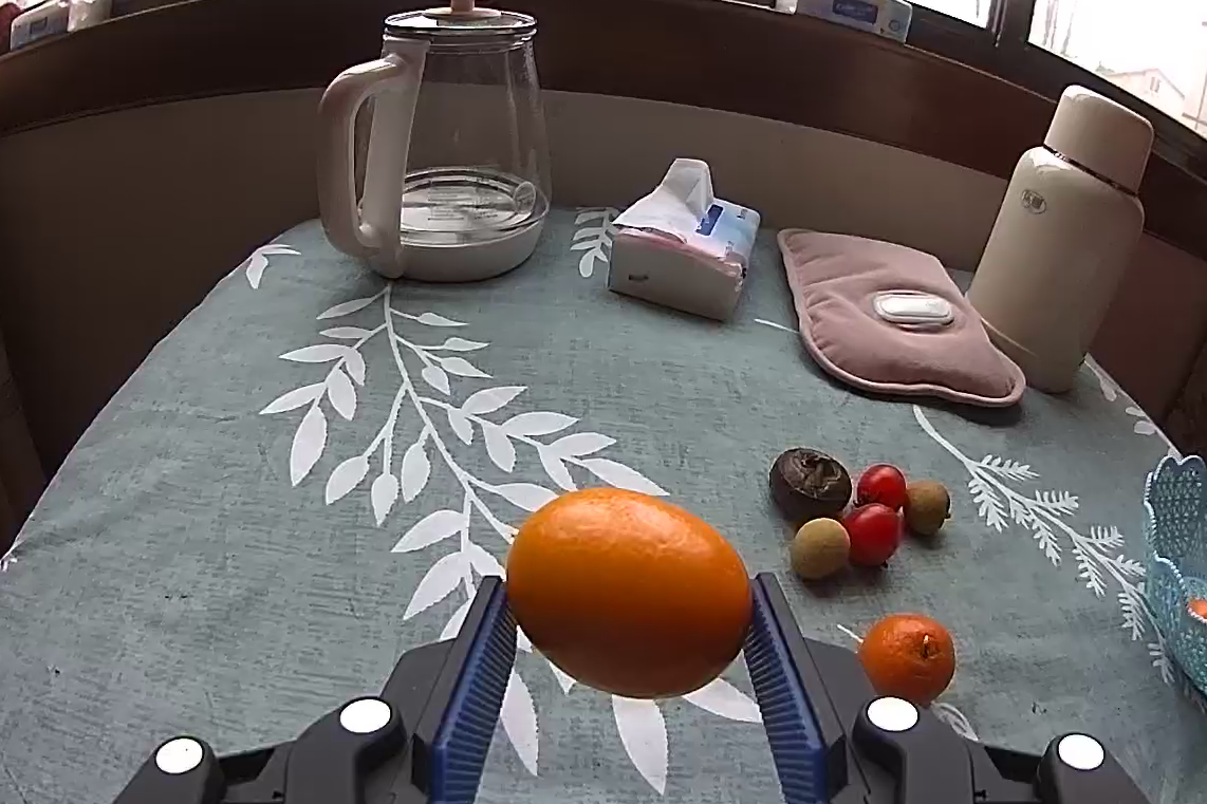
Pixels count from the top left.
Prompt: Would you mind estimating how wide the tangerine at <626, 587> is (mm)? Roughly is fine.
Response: 44 mm

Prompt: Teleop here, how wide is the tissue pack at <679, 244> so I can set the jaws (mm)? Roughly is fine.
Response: 99 mm

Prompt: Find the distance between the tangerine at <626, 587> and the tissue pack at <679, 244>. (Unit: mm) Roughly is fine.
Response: 370 mm

